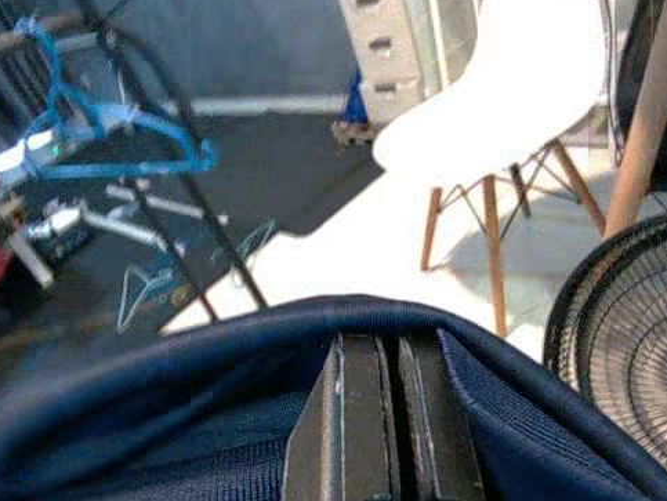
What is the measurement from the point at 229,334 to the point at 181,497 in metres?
0.03

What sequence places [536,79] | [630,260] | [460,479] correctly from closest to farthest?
[460,479]
[630,260]
[536,79]

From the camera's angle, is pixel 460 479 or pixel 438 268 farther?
pixel 438 268

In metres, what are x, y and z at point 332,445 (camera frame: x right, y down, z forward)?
(0.000, 0.025, 0.071)

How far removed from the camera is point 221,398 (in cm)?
10.6

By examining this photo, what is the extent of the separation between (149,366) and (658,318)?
0.45 meters

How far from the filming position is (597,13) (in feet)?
2.97

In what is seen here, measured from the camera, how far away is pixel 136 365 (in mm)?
101

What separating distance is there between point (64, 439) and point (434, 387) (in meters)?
0.07

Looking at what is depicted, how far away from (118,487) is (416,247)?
4.529ft

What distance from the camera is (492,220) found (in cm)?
103.3

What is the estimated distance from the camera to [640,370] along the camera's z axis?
0.45 meters

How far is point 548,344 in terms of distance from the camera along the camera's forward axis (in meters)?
0.49

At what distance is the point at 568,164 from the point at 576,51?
19.7 cm

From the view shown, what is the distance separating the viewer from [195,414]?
10.6cm

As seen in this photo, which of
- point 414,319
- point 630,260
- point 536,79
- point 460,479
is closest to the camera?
point 460,479

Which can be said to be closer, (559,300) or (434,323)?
(434,323)

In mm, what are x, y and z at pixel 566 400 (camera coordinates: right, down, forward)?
(38, 25, 92)

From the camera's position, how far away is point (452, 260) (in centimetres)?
136.7

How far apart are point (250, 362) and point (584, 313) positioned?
1.405ft

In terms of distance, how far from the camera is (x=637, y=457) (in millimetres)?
85

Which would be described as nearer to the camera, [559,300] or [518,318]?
[559,300]

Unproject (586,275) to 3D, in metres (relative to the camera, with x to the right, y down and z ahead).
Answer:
(0.208, 0.020, 0.462)
